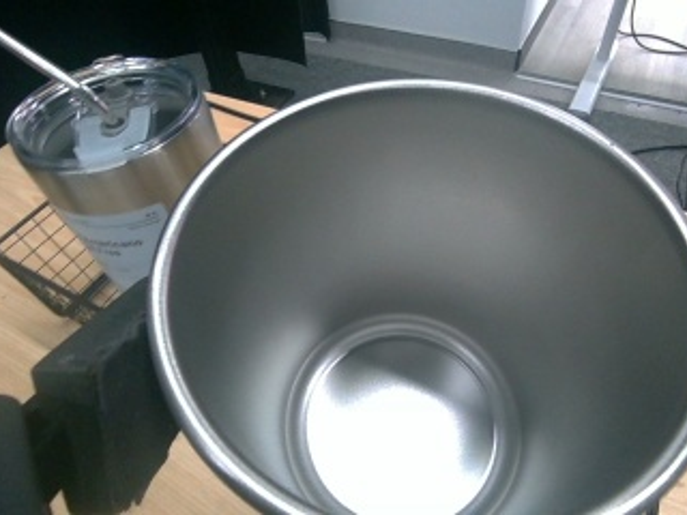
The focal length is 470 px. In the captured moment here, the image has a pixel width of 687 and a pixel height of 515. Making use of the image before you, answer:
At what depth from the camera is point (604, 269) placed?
81 mm

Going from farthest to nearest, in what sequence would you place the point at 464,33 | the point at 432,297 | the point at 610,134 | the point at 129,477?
the point at 464,33 > the point at 610,134 > the point at 432,297 > the point at 129,477

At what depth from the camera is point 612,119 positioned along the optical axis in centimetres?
145.7

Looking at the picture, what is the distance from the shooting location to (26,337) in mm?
351

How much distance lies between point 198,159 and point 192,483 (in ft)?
0.597

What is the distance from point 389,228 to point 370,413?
0.138ft

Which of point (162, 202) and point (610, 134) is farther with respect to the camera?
point (610, 134)

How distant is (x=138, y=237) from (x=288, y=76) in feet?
5.523

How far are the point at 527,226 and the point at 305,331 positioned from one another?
0.171 feet

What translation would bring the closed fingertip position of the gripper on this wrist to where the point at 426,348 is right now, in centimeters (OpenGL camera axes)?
(0.4, -1.6, -0.4)

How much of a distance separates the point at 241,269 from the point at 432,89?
0.159 feet

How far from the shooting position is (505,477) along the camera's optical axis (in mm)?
93

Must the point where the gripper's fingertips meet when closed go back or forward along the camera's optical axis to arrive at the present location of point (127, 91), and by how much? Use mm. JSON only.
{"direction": "forward", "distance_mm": 122}

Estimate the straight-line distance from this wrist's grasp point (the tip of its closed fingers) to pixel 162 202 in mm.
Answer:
151

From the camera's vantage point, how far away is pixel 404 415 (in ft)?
0.342

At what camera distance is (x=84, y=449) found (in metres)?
0.063

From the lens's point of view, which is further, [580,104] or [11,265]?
[580,104]

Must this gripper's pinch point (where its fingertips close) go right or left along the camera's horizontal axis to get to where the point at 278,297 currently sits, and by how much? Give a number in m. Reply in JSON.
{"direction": "left", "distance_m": 0.030}

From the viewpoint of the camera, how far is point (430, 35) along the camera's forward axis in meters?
1.723

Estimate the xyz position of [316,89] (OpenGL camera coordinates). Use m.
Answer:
(-0.094, 0.608, -1.692)

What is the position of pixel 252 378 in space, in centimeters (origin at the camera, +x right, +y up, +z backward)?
(-1.7, -2.3, -9.0)

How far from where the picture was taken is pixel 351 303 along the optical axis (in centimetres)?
11.1

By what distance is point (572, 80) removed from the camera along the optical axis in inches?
61.87

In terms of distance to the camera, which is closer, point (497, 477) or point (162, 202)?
point (497, 477)

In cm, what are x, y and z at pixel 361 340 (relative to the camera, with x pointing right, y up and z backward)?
(0.5, -2.1, -11.6)

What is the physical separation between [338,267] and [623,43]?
2.107 meters

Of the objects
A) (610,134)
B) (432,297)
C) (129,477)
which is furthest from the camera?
(610,134)
